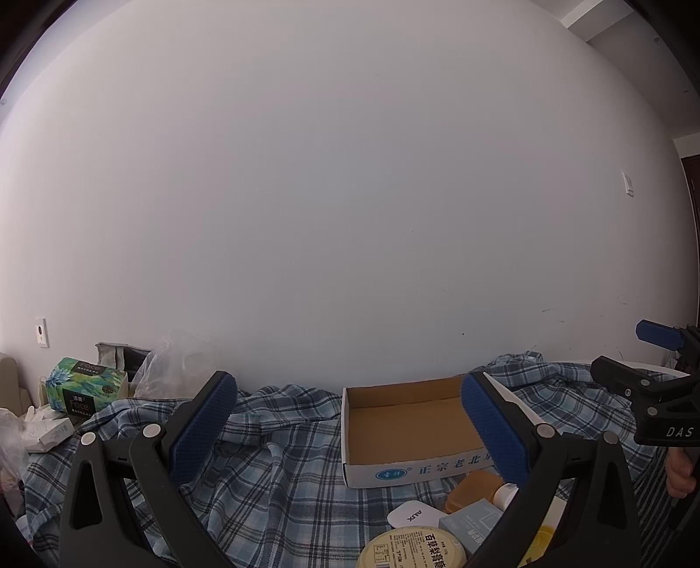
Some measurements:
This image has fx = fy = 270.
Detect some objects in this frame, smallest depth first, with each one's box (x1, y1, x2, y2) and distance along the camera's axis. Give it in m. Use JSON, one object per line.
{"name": "brown plastic object", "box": [444, 470, 504, 514], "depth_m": 0.170}
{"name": "open cardboard box", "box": [341, 375, 493, 488], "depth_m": 0.318}
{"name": "clear plastic bag", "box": [133, 330, 220, 398], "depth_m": 0.352}

